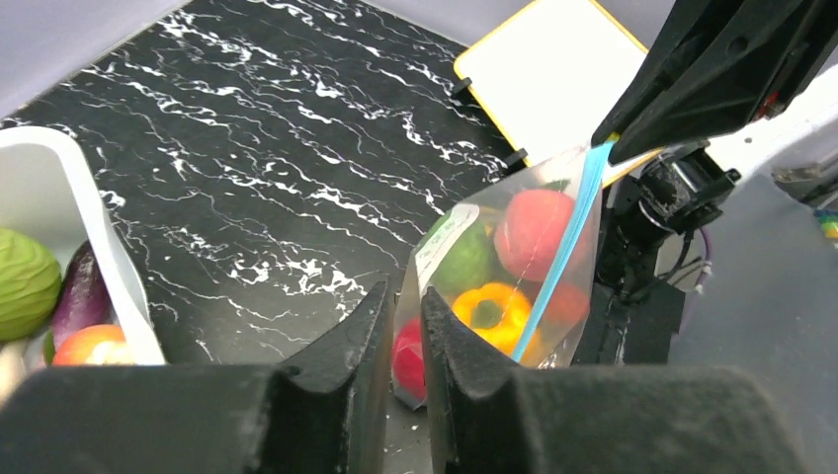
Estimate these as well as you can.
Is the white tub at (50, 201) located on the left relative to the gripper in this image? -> Yes
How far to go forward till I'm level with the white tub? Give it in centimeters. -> 18.6 cm
